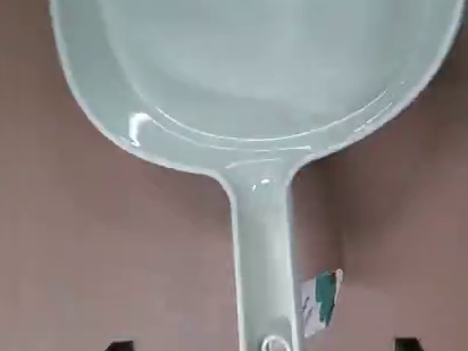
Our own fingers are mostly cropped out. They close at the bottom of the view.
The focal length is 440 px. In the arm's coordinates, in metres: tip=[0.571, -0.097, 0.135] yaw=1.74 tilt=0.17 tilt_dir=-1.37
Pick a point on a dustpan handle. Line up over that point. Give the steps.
Dustpan handle: pixel (267, 300)
Where the gripper would land: (295, 290)
Gap right in the picture ≈ -0.013 m
Gap up in the picture ≈ -0.005 m
Picture right, in the arm's axes = (cos(yaw), sin(yaw)) = (cos(1.74), sin(1.74)) = (-0.168, 0.986)
Picture up, in the arm's axes = (-sin(yaw), cos(yaw)) = (-0.986, -0.168)
Move = gap right × picture right + gap up × picture up = -0.013 × (-0.168, 0.986) + (-0.005) × (-0.986, -0.168) = (0.007, -0.012) m
Goal = tip + move = (0.571, -0.097) + (0.007, -0.012) = (0.578, -0.109) m
Length of the move = √(0.007² + (-0.012)²) = 0.014 m
Already lined up (within 0.02 m)? 0.014 < 0.02, so yes
